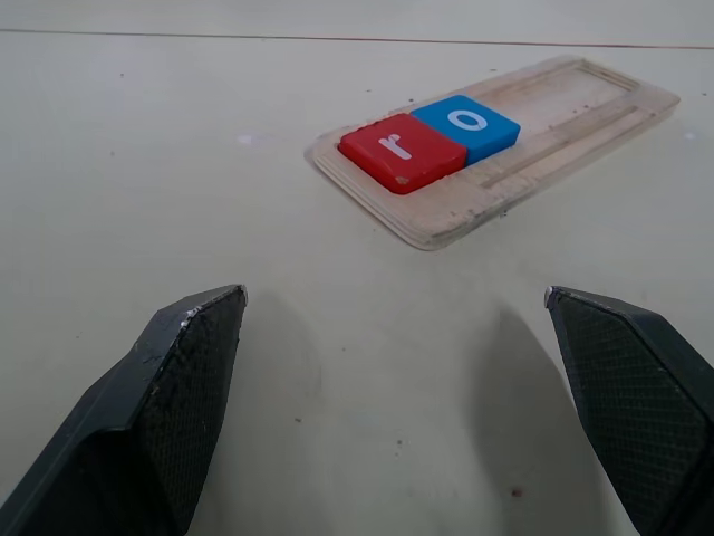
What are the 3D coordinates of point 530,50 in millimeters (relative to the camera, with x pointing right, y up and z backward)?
(97, 122, -243)

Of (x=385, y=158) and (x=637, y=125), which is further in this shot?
(x=637, y=125)

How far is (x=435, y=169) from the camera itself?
14.8 centimetres

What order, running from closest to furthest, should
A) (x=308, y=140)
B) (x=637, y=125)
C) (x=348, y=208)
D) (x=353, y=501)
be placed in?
(x=353, y=501) → (x=348, y=208) → (x=308, y=140) → (x=637, y=125)

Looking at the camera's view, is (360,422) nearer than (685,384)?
No

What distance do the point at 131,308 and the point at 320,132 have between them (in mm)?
96

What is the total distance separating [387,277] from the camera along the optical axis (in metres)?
0.120

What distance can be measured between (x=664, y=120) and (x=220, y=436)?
0.744 ft

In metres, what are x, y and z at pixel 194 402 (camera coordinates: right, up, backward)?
(-0.028, -0.023, -0.075)

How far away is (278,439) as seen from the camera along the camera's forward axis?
8.8cm

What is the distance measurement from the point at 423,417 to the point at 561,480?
2.9cm

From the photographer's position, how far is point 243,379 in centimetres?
9.6

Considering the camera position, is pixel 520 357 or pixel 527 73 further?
pixel 527 73

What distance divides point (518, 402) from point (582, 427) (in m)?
0.014

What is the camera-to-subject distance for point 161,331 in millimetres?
72

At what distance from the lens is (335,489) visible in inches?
3.24

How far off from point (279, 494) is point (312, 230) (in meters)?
0.073

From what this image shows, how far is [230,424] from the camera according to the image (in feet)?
0.291

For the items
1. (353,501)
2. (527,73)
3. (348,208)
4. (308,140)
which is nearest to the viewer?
(353,501)

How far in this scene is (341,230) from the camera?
0.432ft

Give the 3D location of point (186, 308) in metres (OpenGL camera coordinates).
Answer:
(-0.031, -0.007, -0.079)

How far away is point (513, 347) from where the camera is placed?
4.21 inches
